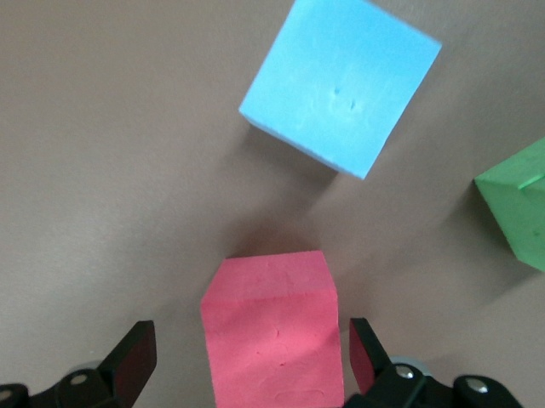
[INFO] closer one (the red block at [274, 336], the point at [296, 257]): the red block at [274, 336]
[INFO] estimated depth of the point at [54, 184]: 20.1 centimetres
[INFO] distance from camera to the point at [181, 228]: 20.3 centimetres
